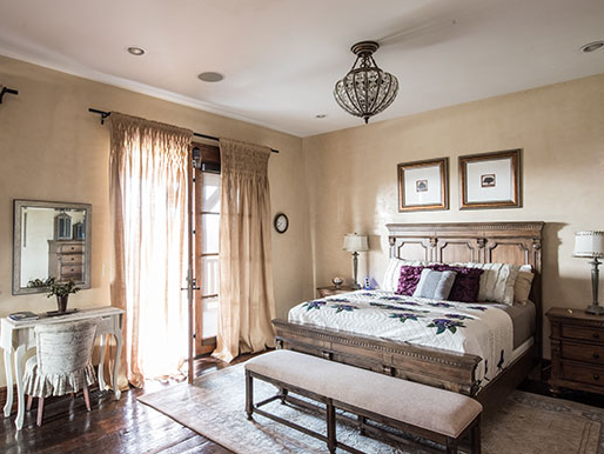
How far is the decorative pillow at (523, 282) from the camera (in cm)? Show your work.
Opposite edges: (528, 264), (519, 303)
True span ~ 38.4 cm
Apparent span = sqrt((528 - 519)**2 + (303 - 264)**2) = 40 px
Focal length ~ 410 px
Depth = focal length * true span / apparent span = 410 * 38.4 / 40 = 393.6 cm
